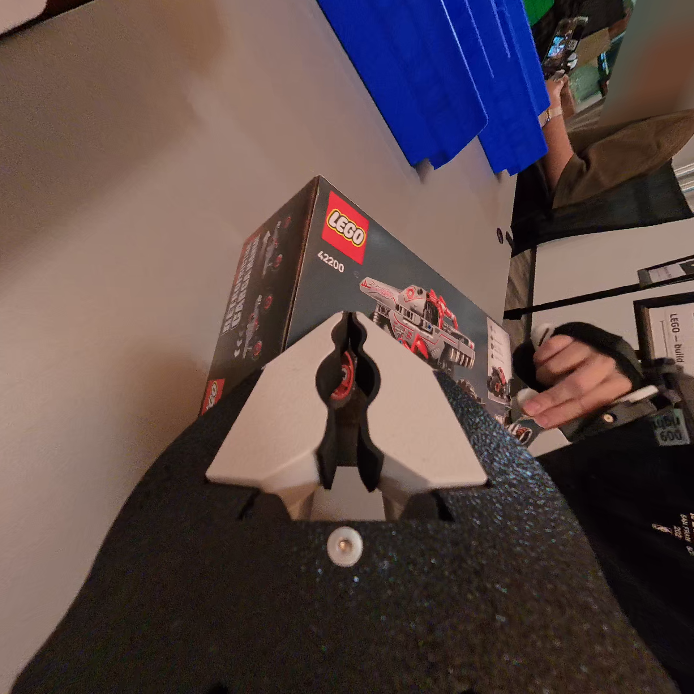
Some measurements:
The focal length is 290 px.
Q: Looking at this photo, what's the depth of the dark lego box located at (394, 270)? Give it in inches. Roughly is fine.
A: 7 inches
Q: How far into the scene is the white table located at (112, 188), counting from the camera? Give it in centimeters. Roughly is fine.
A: 16 centimeters
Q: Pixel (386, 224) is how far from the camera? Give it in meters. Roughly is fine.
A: 0.34 meters
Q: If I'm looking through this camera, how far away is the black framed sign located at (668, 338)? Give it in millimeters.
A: 665 millimeters
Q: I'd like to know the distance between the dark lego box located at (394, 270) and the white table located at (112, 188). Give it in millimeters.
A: 168 millimeters
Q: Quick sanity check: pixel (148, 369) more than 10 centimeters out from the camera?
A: Yes
